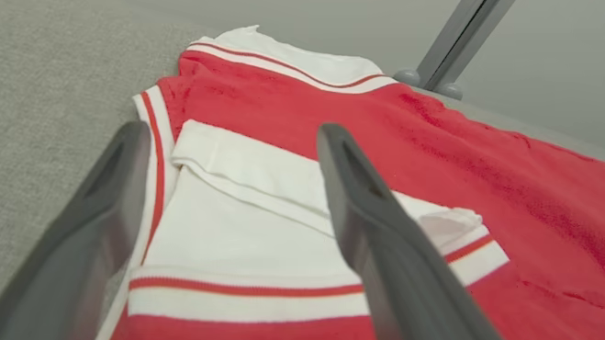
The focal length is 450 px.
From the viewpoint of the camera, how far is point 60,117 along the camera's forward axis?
0.205 m

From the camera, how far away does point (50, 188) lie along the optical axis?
0.578 ft

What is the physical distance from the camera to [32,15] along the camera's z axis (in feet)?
0.859

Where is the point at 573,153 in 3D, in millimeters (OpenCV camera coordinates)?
(204, -14, 364)

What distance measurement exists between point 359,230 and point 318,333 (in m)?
0.098

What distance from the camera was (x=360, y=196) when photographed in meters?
0.086

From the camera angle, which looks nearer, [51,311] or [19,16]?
[51,311]

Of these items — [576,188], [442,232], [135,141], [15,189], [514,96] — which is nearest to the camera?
[135,141]

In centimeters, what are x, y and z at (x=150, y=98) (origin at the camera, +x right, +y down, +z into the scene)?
(-7.8, -3.6, 22.2)

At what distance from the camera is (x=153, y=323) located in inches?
5.97

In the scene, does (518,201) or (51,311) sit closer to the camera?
(51,311)

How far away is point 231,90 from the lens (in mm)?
254

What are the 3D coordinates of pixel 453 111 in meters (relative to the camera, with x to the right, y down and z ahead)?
(0.107, -0.042, 0.333)

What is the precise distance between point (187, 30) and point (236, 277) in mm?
217

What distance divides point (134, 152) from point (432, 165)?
22.0cm

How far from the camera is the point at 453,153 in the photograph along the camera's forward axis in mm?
291

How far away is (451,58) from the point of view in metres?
0.680

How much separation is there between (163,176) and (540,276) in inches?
7.24

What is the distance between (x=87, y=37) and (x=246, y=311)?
0.202 metres

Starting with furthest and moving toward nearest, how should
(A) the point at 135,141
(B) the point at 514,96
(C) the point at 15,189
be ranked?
(B) the point at 514,96 → (C) the point at 15,189 → (A) the point at 135,141

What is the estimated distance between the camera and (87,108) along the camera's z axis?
0.704ft

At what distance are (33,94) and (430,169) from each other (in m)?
0.223

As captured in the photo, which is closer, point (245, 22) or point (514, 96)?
point (245, 22)
